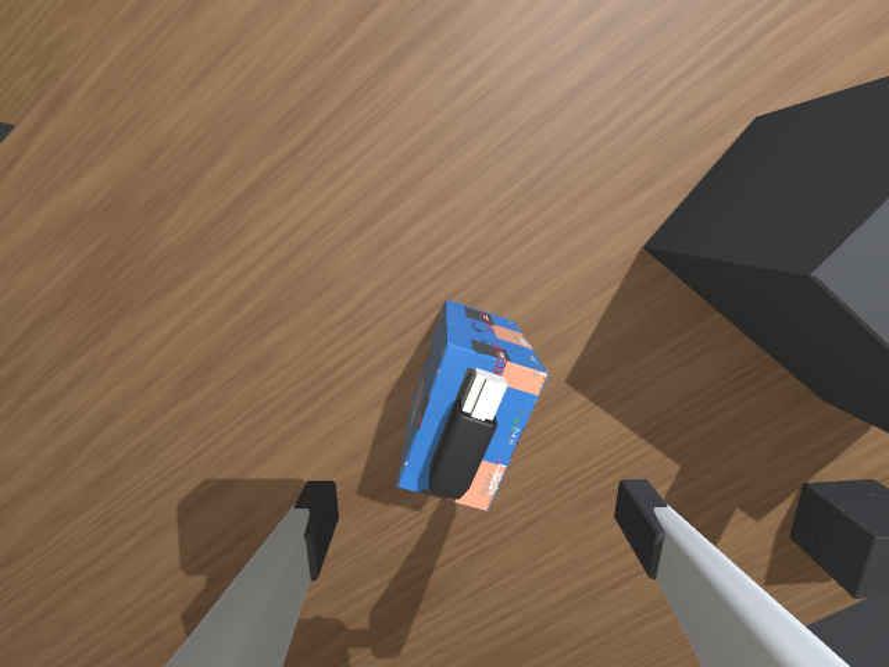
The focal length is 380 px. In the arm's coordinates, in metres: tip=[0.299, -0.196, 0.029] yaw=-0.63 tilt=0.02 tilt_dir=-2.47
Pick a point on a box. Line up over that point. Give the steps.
Box: pixel (450, 384)
Going straight down, the gripper lands at: (470, 444)
Error right in the image ~ -0.007 m
Error up in the image ~ 0.017 m
Image right, in the arm's axes = (cos(yaw), sin(yaw)) = (cos(-0.63), sin(-0.63)) = (0.808, -0.589)
Image up, in the arm's axes = (-sin(yaw), cos(yaw)) = (0.589, 0.808)
Move = error right * image right + error up * image up = -0.007 * (0.808, -0.589) + 0.017 * (0.589, 0.808) = (0.004, 0.018) m
Goal = tip + move = (0.299, -0.196) + (0.004, 0.018) = (0.303, -0.178) m
Distance to move = sqrt(0.004**2 + 0.018**2) = 0.018 m
Already lined up (within 0.02 m)? 0.018 < 0.02, so yes
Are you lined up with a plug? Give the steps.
Plug: pixel (466, 435)
Going straight down, the gripper lands at: (470, 444)
Error right in the image ~ -0.002 m
Error up in the image ~ 0.004 m
Image right, in the arm's axes = (cos(yaw), sin(yaw)) = (cos(-0.63), sin(-0.63)) = (0.808, -0.589)
Image up, in the arm's axes = (-sin(yaw), cos(yaw)) = (0.589, 0.808)
Move = error right * image right + error up * image up = -0.002 * (0.808, -0.589) + 0.004 * (0.589, 0.808) = (0.001, 0.004) m
Goal = tip + move = (0.299, -0.196) + (0.001, 0.004) = (0.300, -0.192) m
Distance to move = sqrt(0.001**2 + 0.004**2) = 0.004 m
Lined up (within 0.02 m)? 0.004 < 0.02, so yes
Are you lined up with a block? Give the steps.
Block: pixel (846, 532)
Going straight down, the gripper lands at: (470, 444)
Error right in the image ~ 0.221 m
Error up in the image ~ -0.098 m
Image right, in the arm's axes = (cos(yaw), sin(yaw)) = (cos(-0.63), sin(-0.63)) = (0.808, -0.589)
Image up, in the arm's axes = (-sin(yaw), cos(yaw)) = (0.589, 0.808)
Move = error right * image right + error up * image up = 0.221 * (0.808, -0.589) + (-0.098) * (0.589, 0.808) = (0.121, -0.209) m
Goal = tip + move = (0.299, -0.196) + (0.121, -0.209) = (0.420, -0.405) m
Distance to move = sqrt(0.121**2 + (-0.209)**2) = 0.241 m
Lined up (within 0.02 m)? 0.241 >= 0.02, so no
